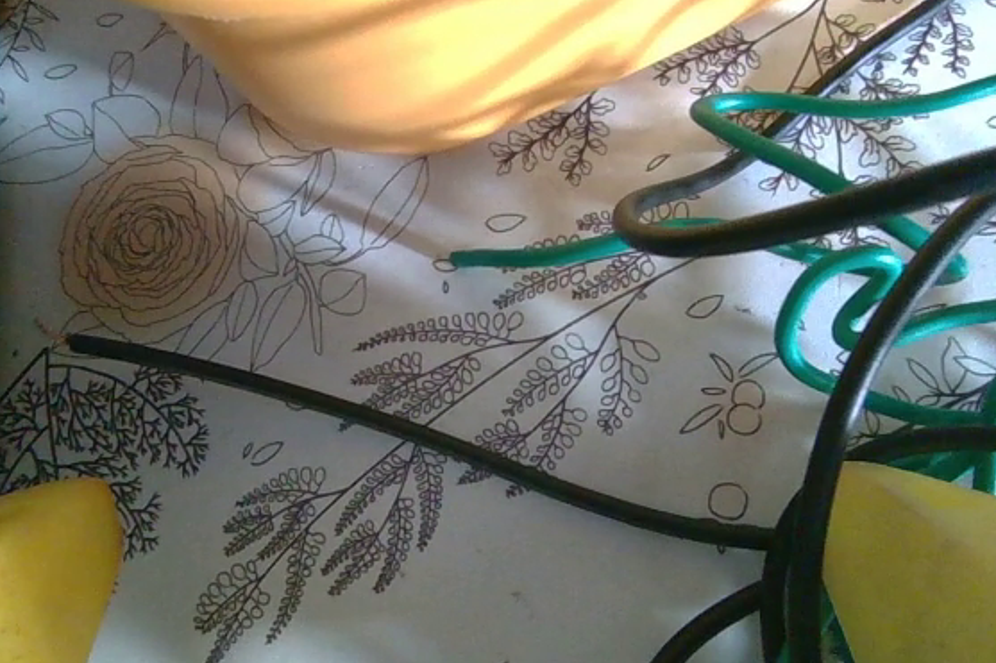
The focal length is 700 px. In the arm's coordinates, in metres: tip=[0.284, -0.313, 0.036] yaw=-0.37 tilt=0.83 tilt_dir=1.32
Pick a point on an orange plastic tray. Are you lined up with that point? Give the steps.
Orange plastic tray: at (408, 20)
Where the gripper would land if it went straight down: (477, 509)
Gap right in the image ≈ -0.001 m
Gap up in the image ≈ 0.052 m
Image right, in the arm's axes = (cos(yaw), sin(yaw)) = (cos(-0.37), sin(-0.37)) = (0.932, -0.362)
Image up, in the arm's axes = (-sin(yaw), cos(yaw)) = (0.362, 0.932)
Move = gap right · image right + gap up · image up = -0.001 · (0.932, -0.362) + 0.052 · (0.362, 0.932) = (0.018, 0.049) m
Target = tip + move = (0.284, -0.313) + (0.018, 0.049) = (0.302, -0.264) m
Length of the move = √(0.018² + 0.049²) = 0.052 m
Lined up (within 0.02 m)? 0.052 ≥ 0.02, so no
